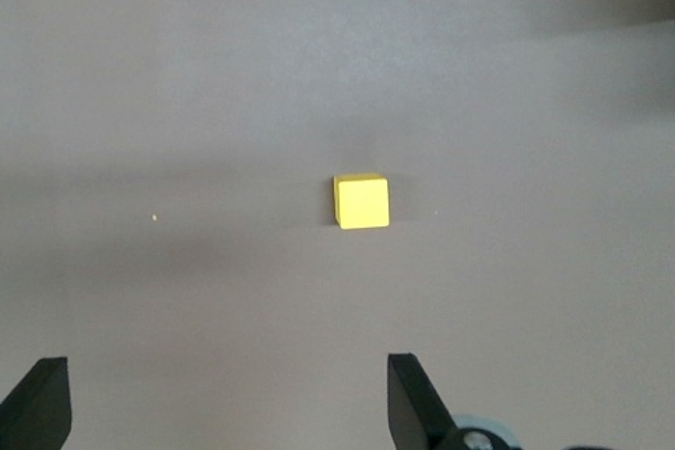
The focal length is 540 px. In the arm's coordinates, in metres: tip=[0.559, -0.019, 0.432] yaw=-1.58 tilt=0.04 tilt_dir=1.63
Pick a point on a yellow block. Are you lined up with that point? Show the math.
Yellow block: pixel (359, 193)
Spot straight below the gripper: (266, 176)
Gap right in the image ≈ 0.095 m
Gap up in the image ≈ -0.012 m
Image right, in the arm's axes = (cos(yaw), sin(yaw)) = (cos(-1.58), sin(-1.58)) = (-0.009, -1.000)
Image up, in the arm's axes = (-sin(yaw), cos(yaw)) = (1.000, -0.009)
Move = gap right × image right + gap up × image up = 0.095 × (-0.009, -1.000) + (-0.012) × (1.000, -0.009) = (-0.013, -0.095) m
Target = tip + move = (0.559, -0.019) + (-0.013, -0.095) = (0.546, -0.114) m
Distance to move = √((-0.013)² + (-0.095)²) = 0.096 m
Lined up (within 0.02 m)? 0.096 ≥ 0.02, so no
